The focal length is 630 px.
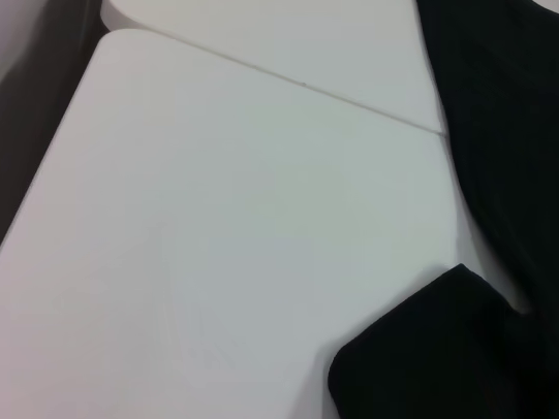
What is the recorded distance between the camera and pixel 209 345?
0.248 m

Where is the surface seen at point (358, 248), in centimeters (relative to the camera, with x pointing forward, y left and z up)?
(31.9, -4.0, -2.0)

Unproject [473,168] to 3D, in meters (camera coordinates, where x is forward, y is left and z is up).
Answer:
(0.408, -0.124, 0.026)

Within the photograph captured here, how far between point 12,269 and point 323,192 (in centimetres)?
16.4

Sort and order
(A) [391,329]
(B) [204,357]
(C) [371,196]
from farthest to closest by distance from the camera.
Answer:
1. (C) [371,196]
2. (A) [391,329]
3. (B) [204,357]

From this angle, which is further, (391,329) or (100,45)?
(100,45)

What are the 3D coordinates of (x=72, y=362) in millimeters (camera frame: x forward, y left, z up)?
(222, 73, -55)

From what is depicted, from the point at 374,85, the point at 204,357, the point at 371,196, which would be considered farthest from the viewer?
the point at 374,85

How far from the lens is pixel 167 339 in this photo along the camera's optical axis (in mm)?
243

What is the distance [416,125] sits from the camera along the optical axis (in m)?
0.421

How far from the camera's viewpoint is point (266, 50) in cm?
41.3

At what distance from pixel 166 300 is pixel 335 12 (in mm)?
309

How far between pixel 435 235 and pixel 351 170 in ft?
0.193

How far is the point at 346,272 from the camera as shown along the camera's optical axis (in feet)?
0.999

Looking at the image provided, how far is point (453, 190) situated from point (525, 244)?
0.051m

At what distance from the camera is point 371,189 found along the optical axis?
14.01 inches

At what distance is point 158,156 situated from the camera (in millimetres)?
311

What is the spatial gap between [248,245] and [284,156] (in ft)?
0.242

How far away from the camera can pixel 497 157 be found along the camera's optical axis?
1.403 feet

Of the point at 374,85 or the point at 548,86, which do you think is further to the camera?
the point at 548,86

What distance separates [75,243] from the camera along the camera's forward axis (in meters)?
0.257

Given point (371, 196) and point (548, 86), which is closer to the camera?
point (371, 196)

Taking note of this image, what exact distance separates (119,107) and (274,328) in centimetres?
14.3
